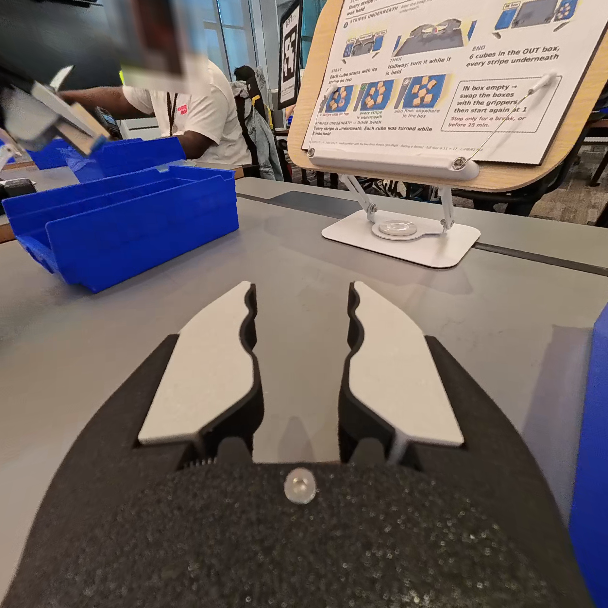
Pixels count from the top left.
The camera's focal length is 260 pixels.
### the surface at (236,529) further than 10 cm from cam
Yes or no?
No.

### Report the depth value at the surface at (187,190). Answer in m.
About 0.400 m.

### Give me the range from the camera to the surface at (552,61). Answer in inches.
About 9.0 in.

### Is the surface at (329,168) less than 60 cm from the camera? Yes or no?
Yes.

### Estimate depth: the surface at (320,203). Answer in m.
About 0.619 m.

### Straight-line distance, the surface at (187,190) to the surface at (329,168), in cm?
About 21.5 cm.

